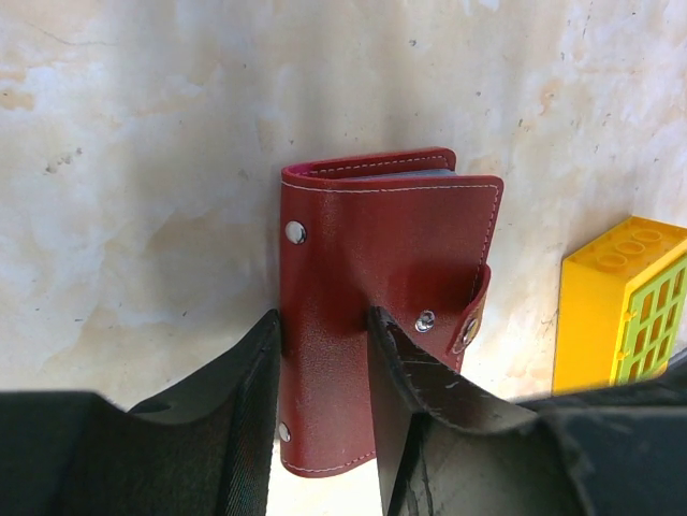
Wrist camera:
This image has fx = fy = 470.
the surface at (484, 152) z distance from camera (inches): 7
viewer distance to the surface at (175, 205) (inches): 5
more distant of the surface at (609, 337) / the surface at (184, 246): surface at (609, 337)
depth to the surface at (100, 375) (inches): 5
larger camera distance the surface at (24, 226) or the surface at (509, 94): surface at (509, 94)
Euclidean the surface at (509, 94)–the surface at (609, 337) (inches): 5
